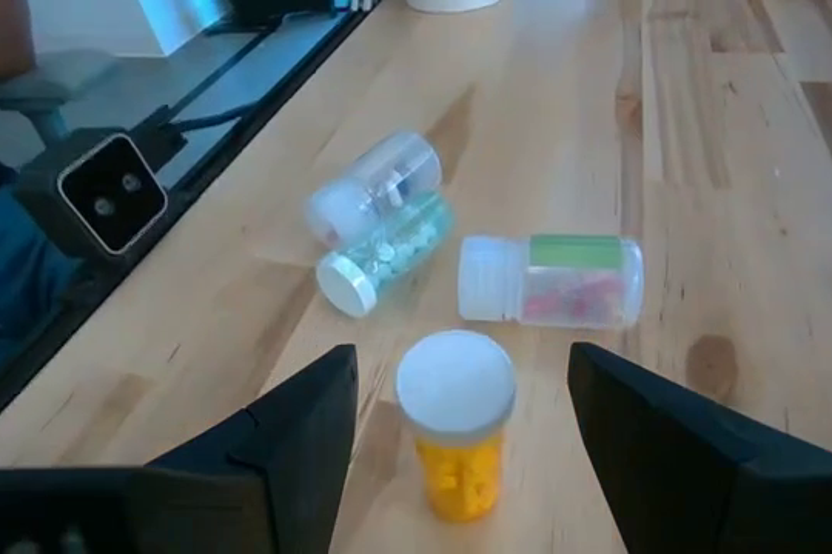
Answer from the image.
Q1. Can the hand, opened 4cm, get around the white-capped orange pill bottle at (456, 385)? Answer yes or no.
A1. yes

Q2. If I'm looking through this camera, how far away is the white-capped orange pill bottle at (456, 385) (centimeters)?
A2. 10.5cm

